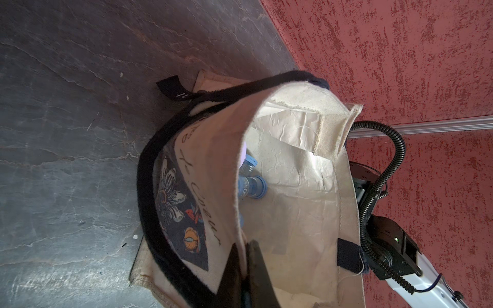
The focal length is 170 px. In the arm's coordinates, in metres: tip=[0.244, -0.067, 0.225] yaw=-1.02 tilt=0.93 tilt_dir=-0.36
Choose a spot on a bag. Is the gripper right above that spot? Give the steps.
Bag: pixel (303, 128)
Spot straight below the gripper: (133, 196)
Offset right in the picture ≈ 0.156 m
Offset up in the picture ≈ 0.087 m
Picture right, in the arm's axes = (cos(yaw), sin(yaw)) = (cos(-1.02), sin(-1.02)) = (0.523, -0.852)
Picture up, in the arm's axes = (-sin(yaw), cos(yaw)) = (0.852, 0.523)
Move = offset right * picture right + offset up * picture up = 0.156 * (0.523, -0.852) + 0.087 * (0.852, 0.523) = (0.156, -0.087) m
Goal = tip + move = (0.244, -0.067) + (0.156, -0.087) = (0.400, -0.154) m
Distance to move = sqrt(0.156^2 + (-0.087)^2) = 0.179 m
Lined up (within 0.02 m)? 0.179 >= 0.02, so no
